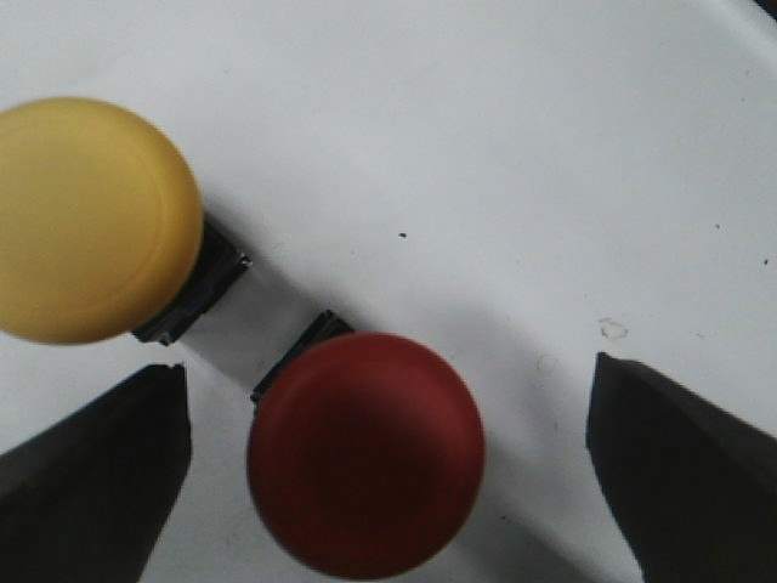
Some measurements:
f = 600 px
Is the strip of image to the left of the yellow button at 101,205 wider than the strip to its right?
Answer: no
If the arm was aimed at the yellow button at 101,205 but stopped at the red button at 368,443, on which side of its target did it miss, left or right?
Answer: right
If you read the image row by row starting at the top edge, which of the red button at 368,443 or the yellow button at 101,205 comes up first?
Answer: the yellow button
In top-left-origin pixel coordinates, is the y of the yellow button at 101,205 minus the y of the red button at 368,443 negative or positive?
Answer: negative
